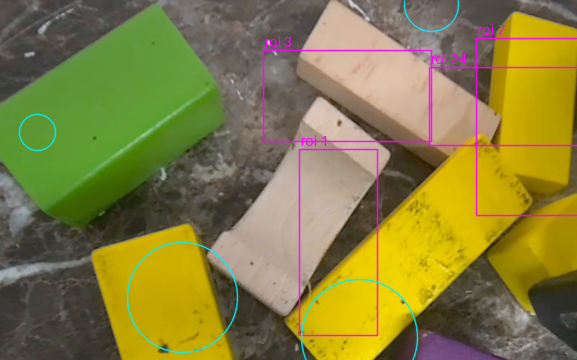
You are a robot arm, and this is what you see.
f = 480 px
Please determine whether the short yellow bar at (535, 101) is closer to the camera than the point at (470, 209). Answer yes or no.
No
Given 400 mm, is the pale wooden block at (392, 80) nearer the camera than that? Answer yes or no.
Yes
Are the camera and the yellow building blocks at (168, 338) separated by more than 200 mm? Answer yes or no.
No
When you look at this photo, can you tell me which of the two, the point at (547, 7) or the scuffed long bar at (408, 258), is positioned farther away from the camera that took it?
The point at (547, 7)
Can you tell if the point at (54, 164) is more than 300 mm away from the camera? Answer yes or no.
No
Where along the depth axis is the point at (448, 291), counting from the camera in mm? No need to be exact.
175 mm
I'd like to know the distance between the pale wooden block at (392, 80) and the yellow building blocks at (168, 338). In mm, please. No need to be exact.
112 mm
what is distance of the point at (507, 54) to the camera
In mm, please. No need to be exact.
186 mm
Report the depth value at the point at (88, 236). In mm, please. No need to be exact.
172 mm
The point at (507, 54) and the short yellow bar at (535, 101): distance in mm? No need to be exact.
20 mm
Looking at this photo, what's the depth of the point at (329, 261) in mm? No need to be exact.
175 mm
